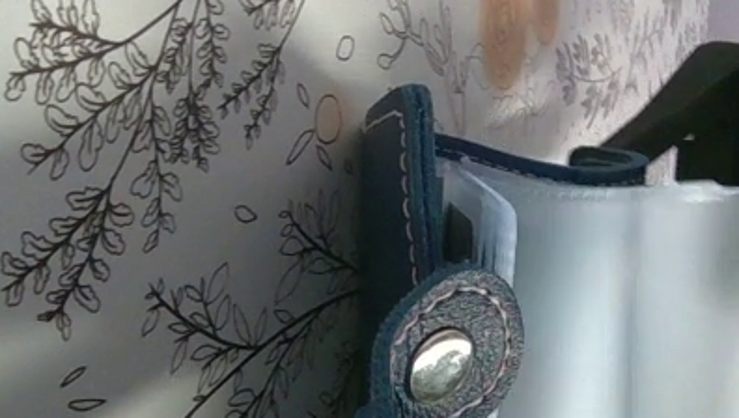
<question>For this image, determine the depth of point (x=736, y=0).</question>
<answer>27.5 inches</answer>
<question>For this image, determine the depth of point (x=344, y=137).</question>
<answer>5.8 inches</answer>
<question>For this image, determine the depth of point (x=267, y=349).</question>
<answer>5.2 inches</answer>
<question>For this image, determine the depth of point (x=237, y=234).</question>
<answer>4.8 inches</answer>
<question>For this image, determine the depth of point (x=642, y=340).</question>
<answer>5.7 inches</answer>
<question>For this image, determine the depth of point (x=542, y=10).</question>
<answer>9.8 inches</answer>
